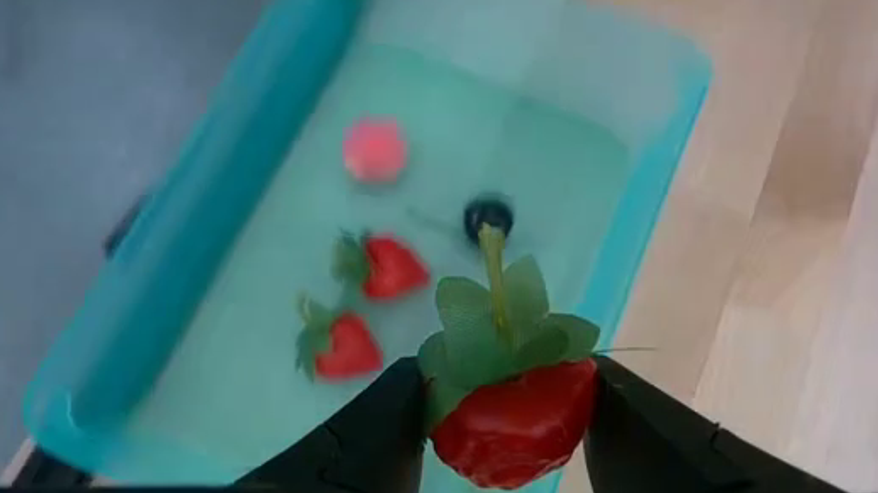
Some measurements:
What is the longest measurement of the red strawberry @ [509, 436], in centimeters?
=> 2.7 cm
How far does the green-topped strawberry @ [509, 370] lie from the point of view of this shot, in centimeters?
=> 8.7 cm
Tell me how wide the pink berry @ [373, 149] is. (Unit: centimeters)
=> 3.0 cm
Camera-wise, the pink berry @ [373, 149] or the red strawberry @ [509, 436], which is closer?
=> the red strawberry
